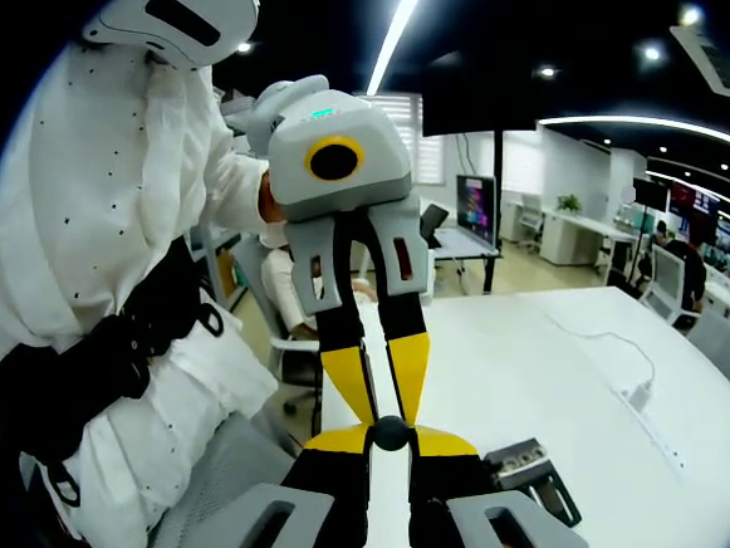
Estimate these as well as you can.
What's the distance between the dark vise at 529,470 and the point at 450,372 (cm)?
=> 25.8
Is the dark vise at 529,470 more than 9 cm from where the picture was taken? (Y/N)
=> Y
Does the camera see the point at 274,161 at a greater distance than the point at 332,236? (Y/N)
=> N
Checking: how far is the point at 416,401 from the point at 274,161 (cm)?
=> 13.1
